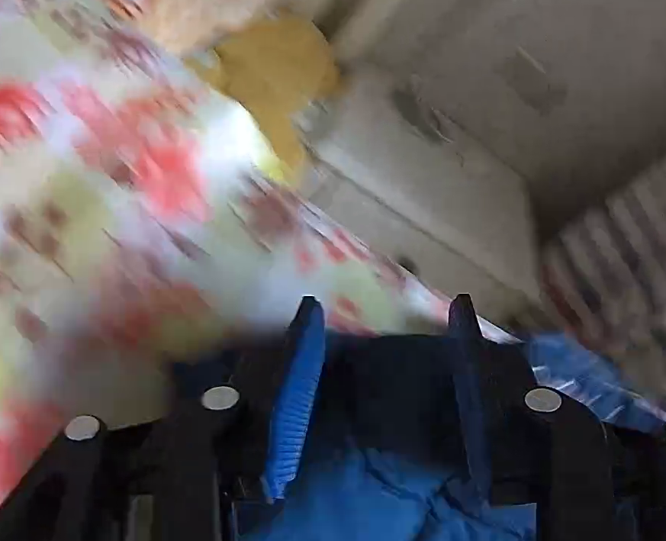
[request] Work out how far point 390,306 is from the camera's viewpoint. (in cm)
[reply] 42.1 centimetres.
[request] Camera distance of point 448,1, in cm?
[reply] 84.1 centimetres.
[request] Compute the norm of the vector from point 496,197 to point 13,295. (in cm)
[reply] 96.1 centimetres.
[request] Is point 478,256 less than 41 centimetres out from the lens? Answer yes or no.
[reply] No.
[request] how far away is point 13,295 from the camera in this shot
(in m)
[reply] 0.214 metres.
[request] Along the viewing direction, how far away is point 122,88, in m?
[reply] 0.293 metres.
